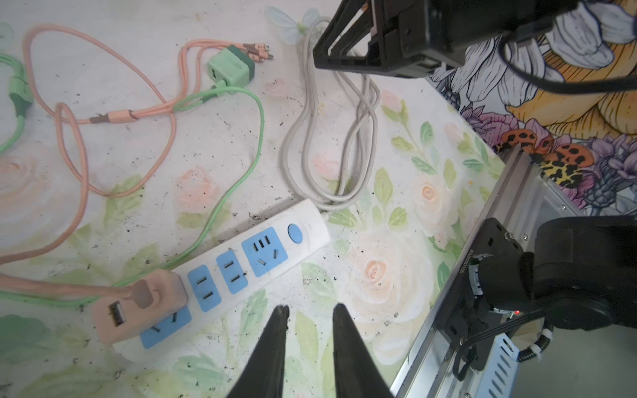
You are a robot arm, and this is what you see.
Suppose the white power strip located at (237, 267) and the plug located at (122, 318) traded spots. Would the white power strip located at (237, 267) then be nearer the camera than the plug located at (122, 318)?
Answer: Yes
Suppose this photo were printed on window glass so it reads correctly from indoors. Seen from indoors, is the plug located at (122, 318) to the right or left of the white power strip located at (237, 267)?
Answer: Left
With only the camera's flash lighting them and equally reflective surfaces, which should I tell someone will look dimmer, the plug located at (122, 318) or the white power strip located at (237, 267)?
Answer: The white power strip
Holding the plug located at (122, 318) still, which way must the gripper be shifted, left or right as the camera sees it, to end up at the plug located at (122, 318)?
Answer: Left
